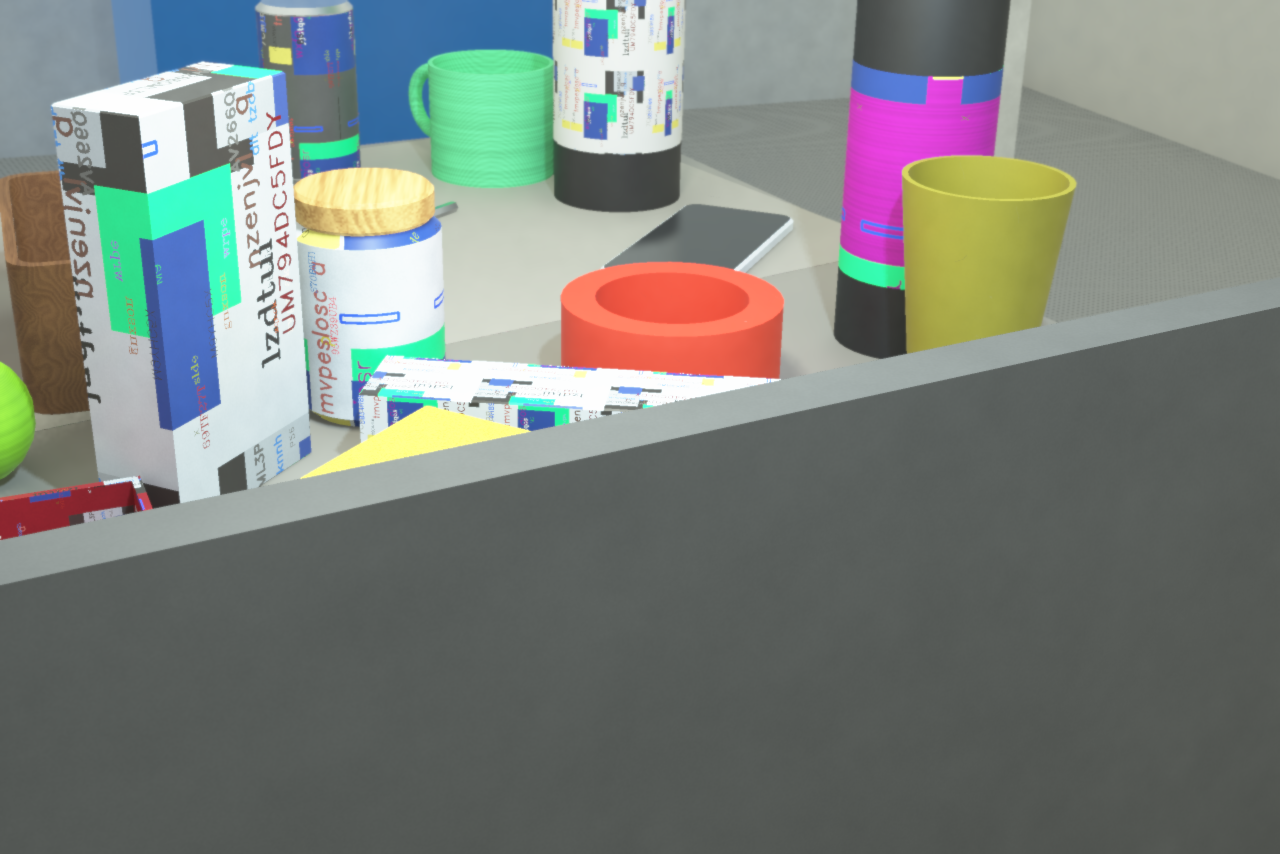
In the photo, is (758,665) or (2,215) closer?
(758,665)

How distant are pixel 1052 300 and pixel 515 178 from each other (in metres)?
1.96

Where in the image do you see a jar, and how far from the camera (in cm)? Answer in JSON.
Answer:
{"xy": [366, 280], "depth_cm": 73.3}

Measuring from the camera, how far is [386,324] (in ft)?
2.44

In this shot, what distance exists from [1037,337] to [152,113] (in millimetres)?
334

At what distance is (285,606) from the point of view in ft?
1.20

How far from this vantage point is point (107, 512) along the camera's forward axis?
65.7cm

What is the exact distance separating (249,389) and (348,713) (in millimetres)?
329

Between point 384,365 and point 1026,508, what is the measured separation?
1.147 feet

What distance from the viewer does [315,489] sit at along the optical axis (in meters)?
0.37

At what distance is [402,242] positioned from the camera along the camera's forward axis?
0.73 m

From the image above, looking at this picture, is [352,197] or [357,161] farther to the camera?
[357,161]

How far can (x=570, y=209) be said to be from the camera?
110.3 cm

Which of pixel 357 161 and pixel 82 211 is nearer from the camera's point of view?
pixel 82 211

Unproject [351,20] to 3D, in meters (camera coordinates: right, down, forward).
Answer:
(-0.199, -0.281, 1.126)

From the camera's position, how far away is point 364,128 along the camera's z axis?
3.03m

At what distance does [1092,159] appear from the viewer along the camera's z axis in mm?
3851

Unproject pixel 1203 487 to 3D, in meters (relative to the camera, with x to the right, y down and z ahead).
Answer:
(0.178, 0.019, 0.514)
